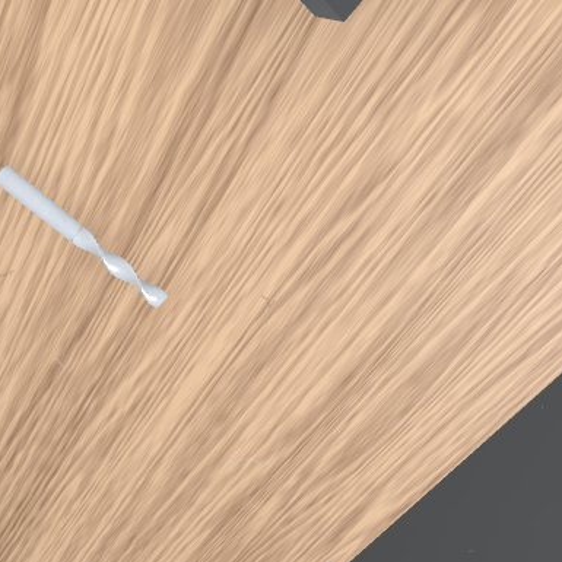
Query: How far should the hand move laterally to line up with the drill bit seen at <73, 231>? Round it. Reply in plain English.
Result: Around 4 centimeters left.
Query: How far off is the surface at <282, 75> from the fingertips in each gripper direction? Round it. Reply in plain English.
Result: The surface at <282, 75> is 1 centimeter right, 4 centimeters up and 10 centimeters forward.
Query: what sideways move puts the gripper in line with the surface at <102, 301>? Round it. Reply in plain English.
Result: For the surface at <102, 301>: 4 centimeters left.
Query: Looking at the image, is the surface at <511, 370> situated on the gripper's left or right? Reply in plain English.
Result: right
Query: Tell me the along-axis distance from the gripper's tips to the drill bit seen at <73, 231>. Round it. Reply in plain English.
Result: About 9 centimeters.
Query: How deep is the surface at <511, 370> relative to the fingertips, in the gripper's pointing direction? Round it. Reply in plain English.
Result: 10 centimeters along the approach axis.
